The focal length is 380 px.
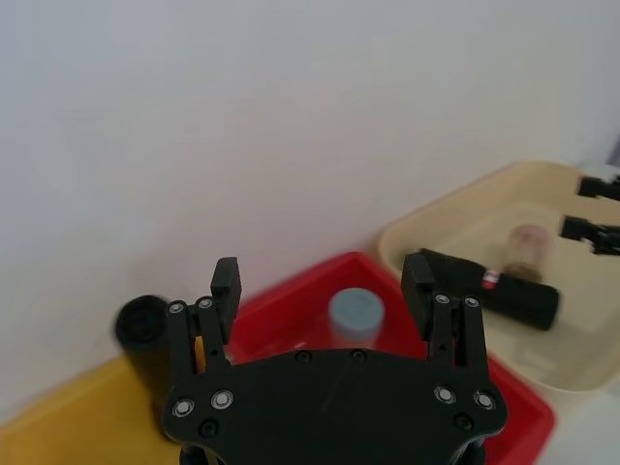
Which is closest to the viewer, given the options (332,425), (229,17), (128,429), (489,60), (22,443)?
(332,425)

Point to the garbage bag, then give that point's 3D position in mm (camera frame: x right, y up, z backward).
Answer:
(509, 293), at (237, -70, -450)

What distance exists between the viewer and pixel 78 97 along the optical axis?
21.7 centimetres

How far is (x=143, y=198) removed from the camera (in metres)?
0.27

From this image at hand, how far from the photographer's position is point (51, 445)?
321mm

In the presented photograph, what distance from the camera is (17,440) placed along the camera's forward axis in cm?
30.0

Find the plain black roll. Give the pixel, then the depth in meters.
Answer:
(145, 333), 0.249 meters

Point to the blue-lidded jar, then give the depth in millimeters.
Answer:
(356, 315), 355 millimeters

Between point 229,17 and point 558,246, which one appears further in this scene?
point 558,246

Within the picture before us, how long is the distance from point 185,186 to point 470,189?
415 mm

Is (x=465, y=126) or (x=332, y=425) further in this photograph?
(x=465, y=126)

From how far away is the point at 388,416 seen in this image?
3.85 inches

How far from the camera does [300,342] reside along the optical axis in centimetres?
43.1

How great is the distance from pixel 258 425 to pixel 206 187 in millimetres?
227

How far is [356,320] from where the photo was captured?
1.149 ft

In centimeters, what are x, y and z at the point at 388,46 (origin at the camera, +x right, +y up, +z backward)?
(7.0, 16.4, -33.3)

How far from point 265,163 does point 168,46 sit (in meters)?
0.12

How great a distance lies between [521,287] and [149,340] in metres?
0.41

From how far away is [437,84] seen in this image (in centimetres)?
39.8

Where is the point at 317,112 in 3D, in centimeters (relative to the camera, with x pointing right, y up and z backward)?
(0.7, 10.3, -32.5)
